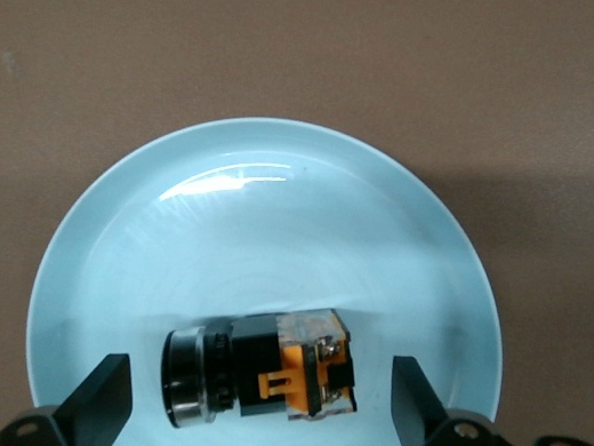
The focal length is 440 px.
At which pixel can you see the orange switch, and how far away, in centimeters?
(264, 379), 15.2 centimeters

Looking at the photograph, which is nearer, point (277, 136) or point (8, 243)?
point (277, 136)

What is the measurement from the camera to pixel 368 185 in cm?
17.1

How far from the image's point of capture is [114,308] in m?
0.186

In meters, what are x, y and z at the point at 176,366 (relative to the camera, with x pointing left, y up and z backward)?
(0.042, -0.050, -0.154)

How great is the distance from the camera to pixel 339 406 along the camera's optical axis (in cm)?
15.4

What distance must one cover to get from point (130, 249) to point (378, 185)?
104mm

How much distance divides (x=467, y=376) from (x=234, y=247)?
0.104 metres

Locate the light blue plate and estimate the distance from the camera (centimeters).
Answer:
(263, 218), 18.0 centimeters

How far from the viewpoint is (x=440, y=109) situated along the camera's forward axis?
0.177 meters

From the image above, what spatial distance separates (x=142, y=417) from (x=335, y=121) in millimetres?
150

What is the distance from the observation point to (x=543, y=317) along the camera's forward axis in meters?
0.182

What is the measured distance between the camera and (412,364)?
0.145 metres

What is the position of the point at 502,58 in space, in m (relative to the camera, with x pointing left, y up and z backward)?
(-0.081, 0.065, -0.174)

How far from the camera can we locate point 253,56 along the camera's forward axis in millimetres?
179

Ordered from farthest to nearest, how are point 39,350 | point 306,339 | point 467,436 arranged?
1. point 39,350
2. point 306,339
3. point 467,436

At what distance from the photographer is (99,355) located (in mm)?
188

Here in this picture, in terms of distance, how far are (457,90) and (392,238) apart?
0.211 feet

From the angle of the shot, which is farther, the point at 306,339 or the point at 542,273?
the point at 542,273
